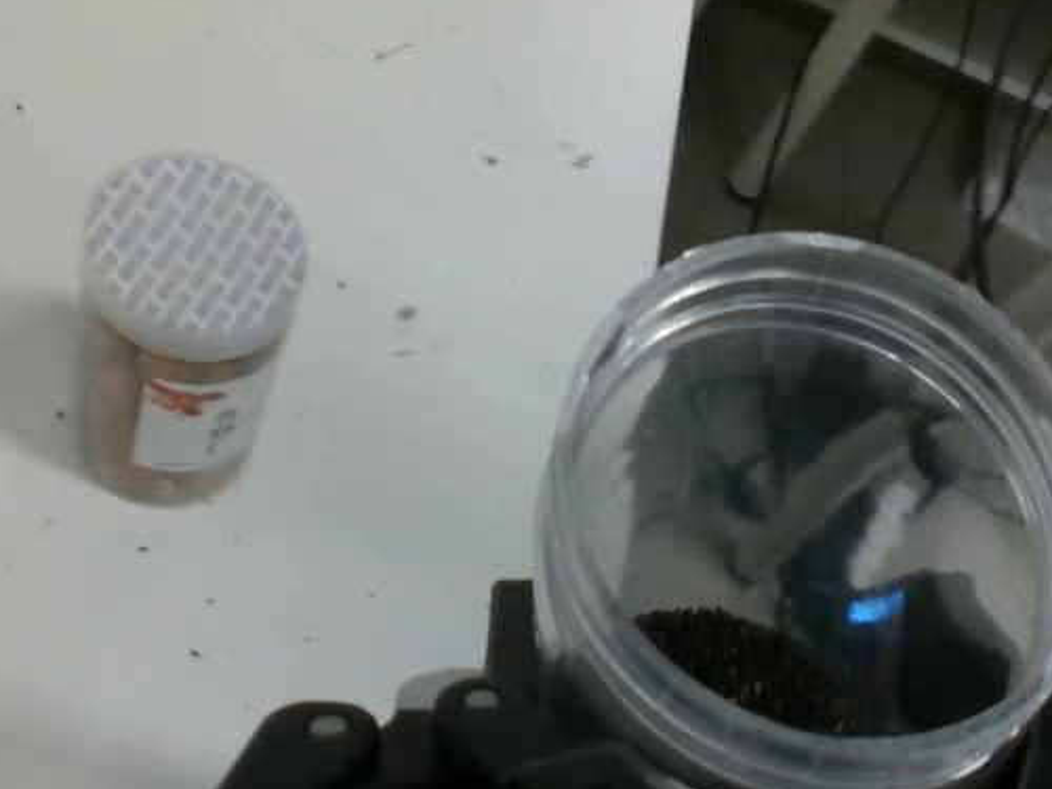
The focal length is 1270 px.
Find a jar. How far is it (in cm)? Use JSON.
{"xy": [192, 245], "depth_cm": 37.3}
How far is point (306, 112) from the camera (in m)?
0.56
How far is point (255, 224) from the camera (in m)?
0.38
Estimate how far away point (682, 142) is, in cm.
142.7
